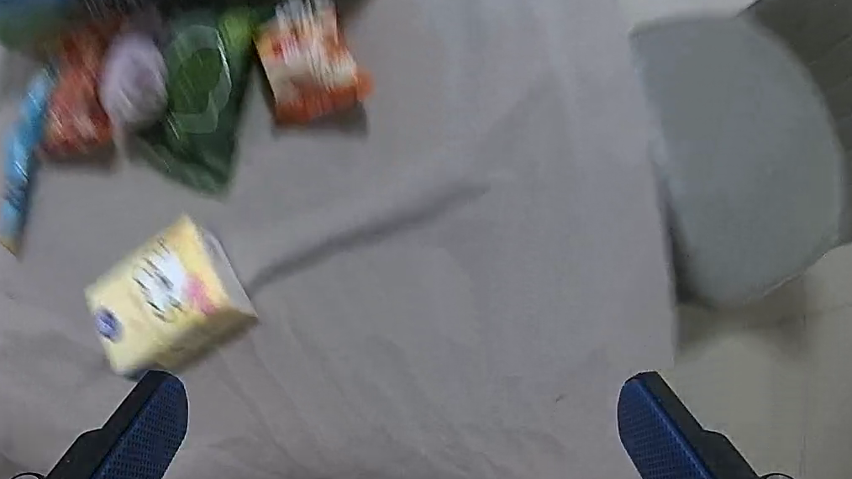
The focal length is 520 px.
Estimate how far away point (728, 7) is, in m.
1.00
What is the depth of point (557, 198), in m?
0.27
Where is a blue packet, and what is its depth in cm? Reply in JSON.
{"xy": [20, 160], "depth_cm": 29.5}
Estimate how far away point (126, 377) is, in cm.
26.1
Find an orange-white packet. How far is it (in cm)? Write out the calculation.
Position in the image: (310, 60)
Edges: (266, 78), (346, 45)
Span in pixels = √((346 − 266)² + (78 − 45)²) = 87 px
Real span ≈ 5.0 cm
Distance = focal length × real span ÷ span in pixels = 520 × 5.0 ÷ 87 = 29.9 cm
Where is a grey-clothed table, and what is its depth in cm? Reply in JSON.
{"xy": [448, 160], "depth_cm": 27.6}
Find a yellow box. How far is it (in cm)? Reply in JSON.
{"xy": [170, 298], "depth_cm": 25.2}
